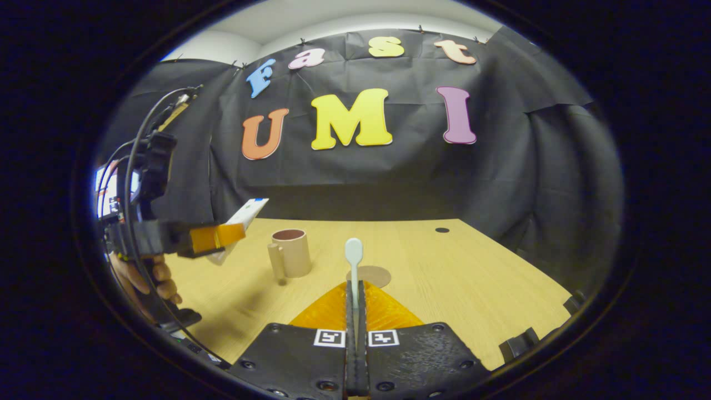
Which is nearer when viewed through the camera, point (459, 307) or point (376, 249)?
point (459, 307)

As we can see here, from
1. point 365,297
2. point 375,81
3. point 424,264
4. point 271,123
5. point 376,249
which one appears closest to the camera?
point 365,297

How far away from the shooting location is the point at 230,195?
2.924 feet

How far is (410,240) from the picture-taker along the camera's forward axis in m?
0.542

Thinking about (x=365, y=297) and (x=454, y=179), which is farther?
(x=454, y=179)

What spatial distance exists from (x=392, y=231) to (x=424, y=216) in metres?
0.210

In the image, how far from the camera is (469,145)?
0.608m

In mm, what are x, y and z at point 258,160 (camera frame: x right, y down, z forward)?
(-541, -276, 834)

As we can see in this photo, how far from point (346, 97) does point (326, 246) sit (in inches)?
29.88

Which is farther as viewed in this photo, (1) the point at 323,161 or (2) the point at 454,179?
(1) the point at 323,161

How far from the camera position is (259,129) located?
0.830 metres

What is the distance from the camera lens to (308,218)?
821mm

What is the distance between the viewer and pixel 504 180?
23.20 inches

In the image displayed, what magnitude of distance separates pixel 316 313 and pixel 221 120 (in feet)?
4.550

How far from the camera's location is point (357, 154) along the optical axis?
0.737 metres

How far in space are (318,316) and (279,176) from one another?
2.783ft

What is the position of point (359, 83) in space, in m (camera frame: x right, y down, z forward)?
(0.010, -0.684, 0.688)

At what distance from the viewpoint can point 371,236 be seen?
59.6 centimetres

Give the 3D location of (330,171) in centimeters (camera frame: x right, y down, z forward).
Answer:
(-11.8, -16.4, 76.7)

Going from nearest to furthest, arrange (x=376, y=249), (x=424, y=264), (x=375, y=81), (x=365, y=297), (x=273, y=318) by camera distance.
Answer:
(x=365, y=297) → (x=273, y=318) → (x=424, y=264) → (x=376, y=249) → (x=375, y=81)

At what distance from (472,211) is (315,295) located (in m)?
0.738

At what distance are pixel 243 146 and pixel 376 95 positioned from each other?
816 mm

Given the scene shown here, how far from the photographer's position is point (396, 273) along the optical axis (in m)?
0.365
